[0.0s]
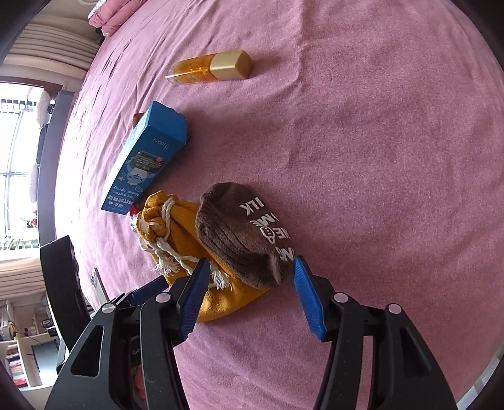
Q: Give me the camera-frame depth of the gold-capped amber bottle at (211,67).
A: about 163 millimeters
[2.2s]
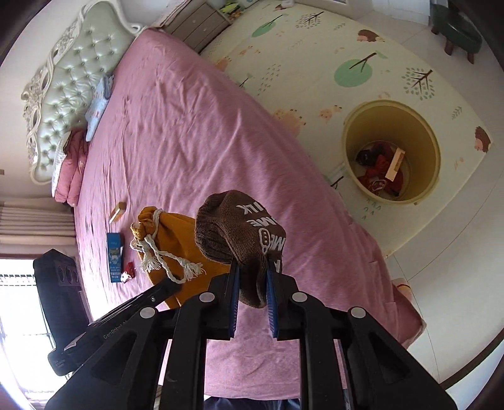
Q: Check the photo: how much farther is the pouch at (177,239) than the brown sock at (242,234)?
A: about 70 millimeters
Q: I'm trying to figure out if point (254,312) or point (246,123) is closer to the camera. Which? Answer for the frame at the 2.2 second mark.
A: point (254,312)
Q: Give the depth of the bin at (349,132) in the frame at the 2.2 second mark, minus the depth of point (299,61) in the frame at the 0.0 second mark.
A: 308 millimeters
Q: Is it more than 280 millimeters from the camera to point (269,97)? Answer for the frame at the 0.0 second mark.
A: no
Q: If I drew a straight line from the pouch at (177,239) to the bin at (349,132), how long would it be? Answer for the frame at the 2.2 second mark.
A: about 499 millimeters
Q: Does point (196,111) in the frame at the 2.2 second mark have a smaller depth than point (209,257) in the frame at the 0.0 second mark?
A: no
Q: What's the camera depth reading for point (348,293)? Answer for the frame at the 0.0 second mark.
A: about 127 millimeters
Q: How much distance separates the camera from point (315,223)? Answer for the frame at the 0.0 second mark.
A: about 143 millimeters
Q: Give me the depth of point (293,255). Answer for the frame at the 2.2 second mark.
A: about 227 millimeters
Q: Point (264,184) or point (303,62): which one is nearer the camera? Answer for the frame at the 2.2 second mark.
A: point (264,184)
